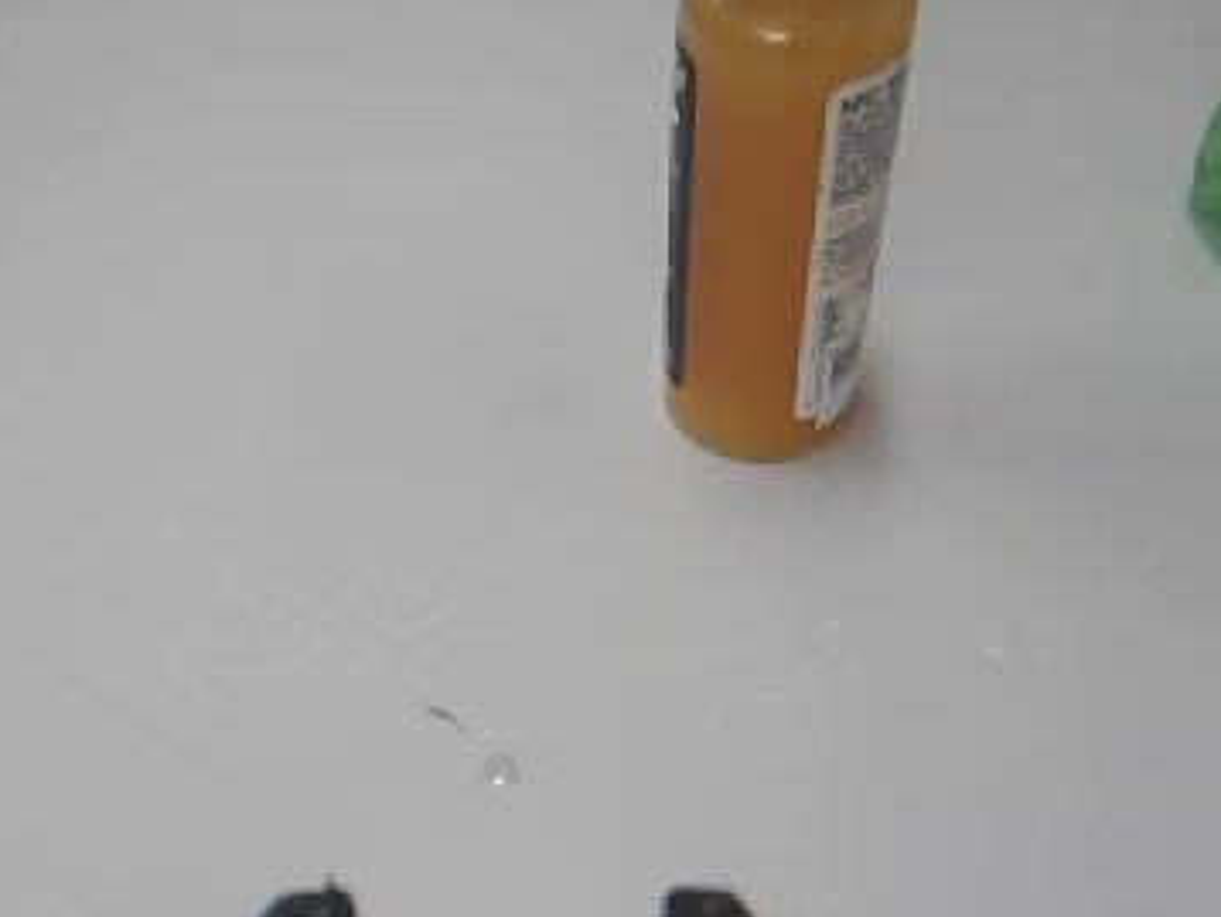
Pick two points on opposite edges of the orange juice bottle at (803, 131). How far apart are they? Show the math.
Physical size ≈ 4.9 cm
Edge pixels: (674, 124), (898, 137)
Apparent size = √((898 - 674)² + (137 - 124)²) = 224 px
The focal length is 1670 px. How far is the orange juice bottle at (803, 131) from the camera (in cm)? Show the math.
Distance from the camera = focal length · physical size / apparent size = 1670 · 4.9 / 224 = 36.5 cm
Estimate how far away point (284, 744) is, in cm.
40.7
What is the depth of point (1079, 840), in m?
0.375
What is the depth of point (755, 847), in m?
0.380
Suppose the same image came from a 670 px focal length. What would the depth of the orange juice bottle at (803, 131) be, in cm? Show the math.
Distance from the camera = focal length · physical size / apparent size = 670 · 4.9 / 224 = 14.7 cm
